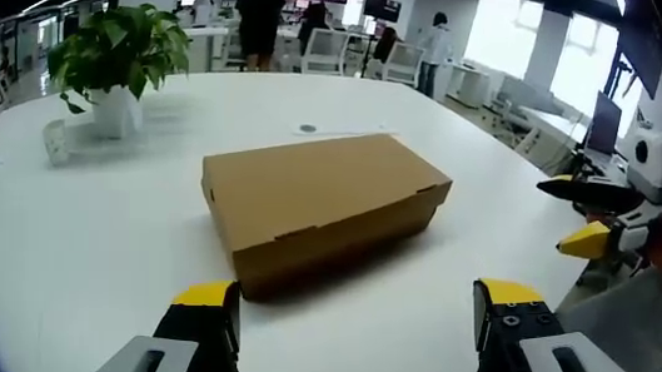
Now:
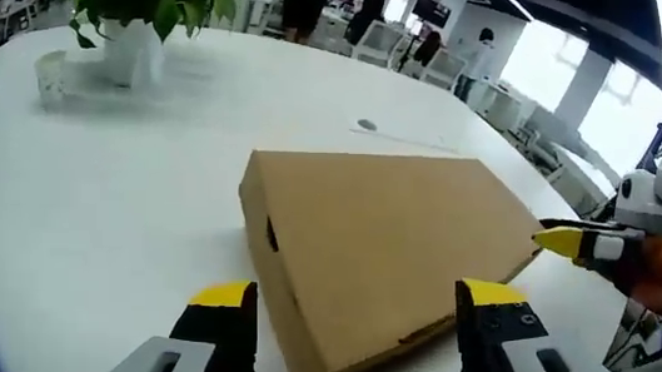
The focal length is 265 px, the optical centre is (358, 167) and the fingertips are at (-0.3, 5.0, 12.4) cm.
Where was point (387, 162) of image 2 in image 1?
[306, 147]
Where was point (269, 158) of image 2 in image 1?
[215, 160]
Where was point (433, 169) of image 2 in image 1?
[346, 147]
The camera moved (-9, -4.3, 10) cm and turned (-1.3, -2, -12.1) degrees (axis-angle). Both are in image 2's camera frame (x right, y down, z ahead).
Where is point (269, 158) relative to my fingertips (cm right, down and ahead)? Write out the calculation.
In image 1: (215, 160)
Lens distortion: too large to triangulate
Depth ≈ 17.5 cm
Right of the camera ≈ -6.1 cm
Down from the camera ≈ -0.7 cm
From the fingertips = (right, down, depth) − fingertips = (-6.1, -0.7, 17.5) − (-0.3, 5.0, 12.4) = (-5.8, -5.7, 5.1) cm
If I closed now, would that point be between the fingertips? no
